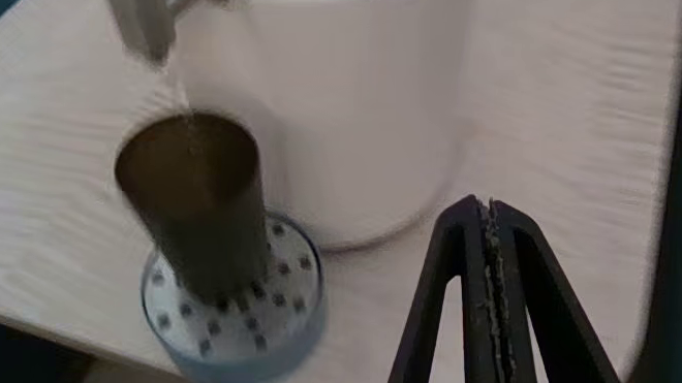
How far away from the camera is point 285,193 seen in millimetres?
475

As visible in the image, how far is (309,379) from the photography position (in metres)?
0.461

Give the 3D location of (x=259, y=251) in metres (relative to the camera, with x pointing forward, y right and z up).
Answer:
(0.420, -0.050, -0.038)

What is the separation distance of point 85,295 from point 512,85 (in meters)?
0.413

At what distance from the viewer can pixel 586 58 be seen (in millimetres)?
647

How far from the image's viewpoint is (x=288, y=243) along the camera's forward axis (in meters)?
0.469

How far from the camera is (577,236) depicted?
51.7cm

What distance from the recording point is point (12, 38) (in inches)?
28.33

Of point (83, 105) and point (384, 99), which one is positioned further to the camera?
point (83, 105)

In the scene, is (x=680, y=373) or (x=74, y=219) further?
(x=680, y=373)

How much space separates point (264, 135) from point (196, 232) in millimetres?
91

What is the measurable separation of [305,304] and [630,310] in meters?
0.244

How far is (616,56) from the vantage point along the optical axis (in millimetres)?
647

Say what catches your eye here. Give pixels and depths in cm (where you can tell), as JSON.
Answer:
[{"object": "black cup", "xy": [202, 205]}, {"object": "round perforated drip tray", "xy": [248, 321], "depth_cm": 43.6}, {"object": "steel dispenser tap", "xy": [142, 1], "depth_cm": 31.9}]

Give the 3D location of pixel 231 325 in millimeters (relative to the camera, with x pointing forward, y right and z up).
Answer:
(434, -70, -87)

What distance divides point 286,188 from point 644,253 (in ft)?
0.934

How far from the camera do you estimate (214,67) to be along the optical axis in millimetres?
399

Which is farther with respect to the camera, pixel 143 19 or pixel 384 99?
pixel 384 99
